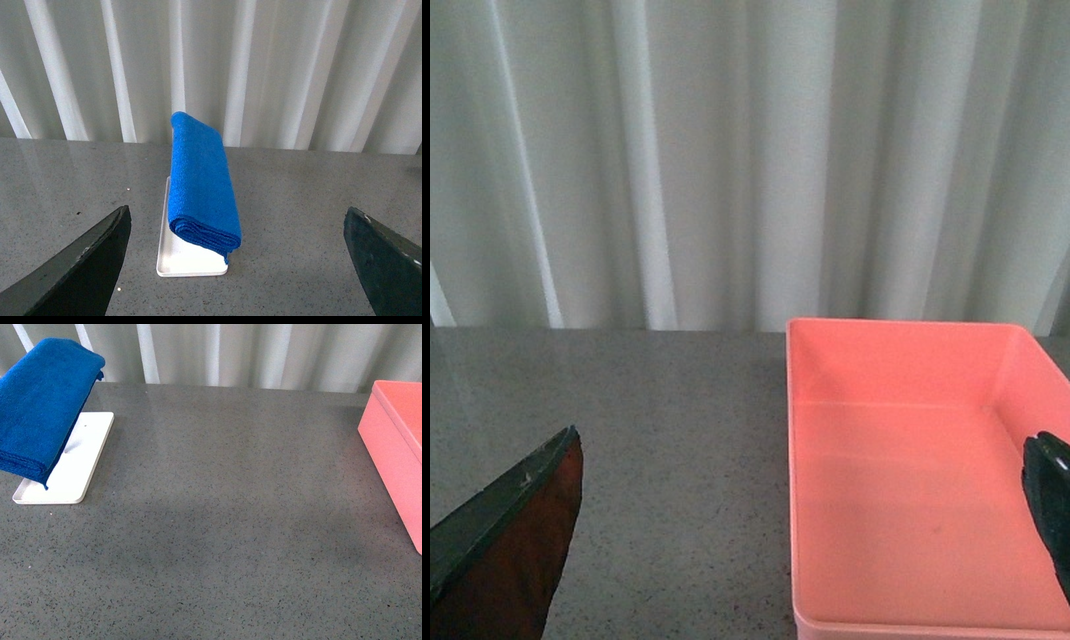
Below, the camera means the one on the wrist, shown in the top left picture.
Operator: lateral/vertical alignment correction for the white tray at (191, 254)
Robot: left: 4.1 cm; down: 27.2 cm
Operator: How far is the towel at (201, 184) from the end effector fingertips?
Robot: approximately 25.5 cm
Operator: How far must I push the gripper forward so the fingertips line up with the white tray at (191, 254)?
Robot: approximately 21.7 cm
